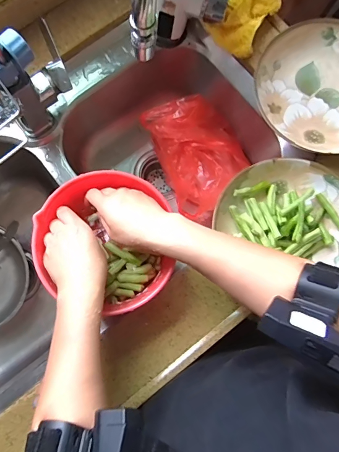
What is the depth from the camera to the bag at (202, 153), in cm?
62.9
